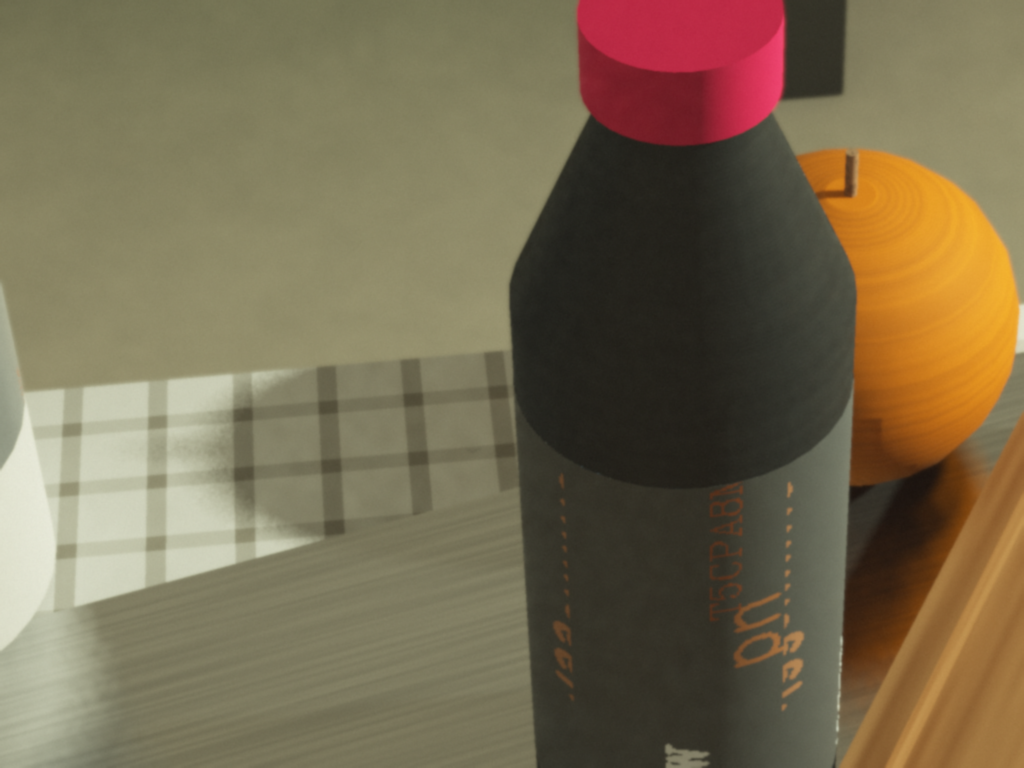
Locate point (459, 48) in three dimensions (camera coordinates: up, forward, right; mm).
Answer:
(253, 2193, -40)

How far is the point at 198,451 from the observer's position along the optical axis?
0.61m

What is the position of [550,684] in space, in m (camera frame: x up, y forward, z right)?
(-0.052, 0.498, 0.007)

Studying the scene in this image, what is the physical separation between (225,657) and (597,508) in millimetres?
135

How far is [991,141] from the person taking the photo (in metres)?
2.08

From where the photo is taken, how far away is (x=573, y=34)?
220.0 cm

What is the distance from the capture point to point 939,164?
6.768ft

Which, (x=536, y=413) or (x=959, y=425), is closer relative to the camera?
(x=536, y=413)

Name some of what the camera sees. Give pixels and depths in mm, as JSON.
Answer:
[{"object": "bottle", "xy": [683, 409], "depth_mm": 436}]

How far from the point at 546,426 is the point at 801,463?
0.04 meters

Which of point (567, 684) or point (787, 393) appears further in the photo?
point (567, 684)

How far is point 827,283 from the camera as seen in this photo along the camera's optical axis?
0.44m

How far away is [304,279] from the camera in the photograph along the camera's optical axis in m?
2.00

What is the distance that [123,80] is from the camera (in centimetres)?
218.2

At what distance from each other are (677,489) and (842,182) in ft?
0.45

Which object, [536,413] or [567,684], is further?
[567,684]

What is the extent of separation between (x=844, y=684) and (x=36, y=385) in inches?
56.29

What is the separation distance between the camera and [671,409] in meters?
0.44
